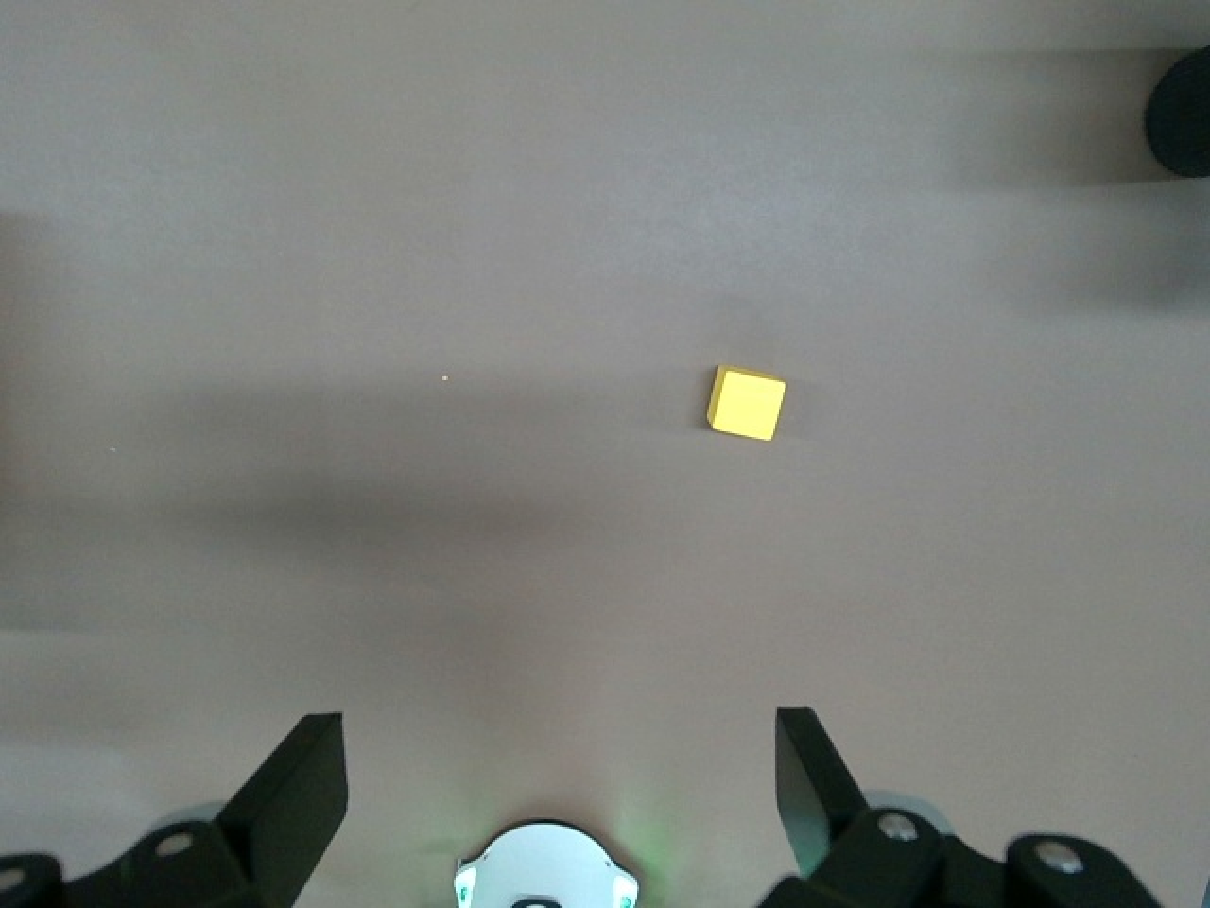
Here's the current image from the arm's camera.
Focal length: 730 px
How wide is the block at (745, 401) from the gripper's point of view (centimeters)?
Best guess: 5.6 cm.
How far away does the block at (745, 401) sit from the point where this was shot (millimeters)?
I'd estimate 590 mm.
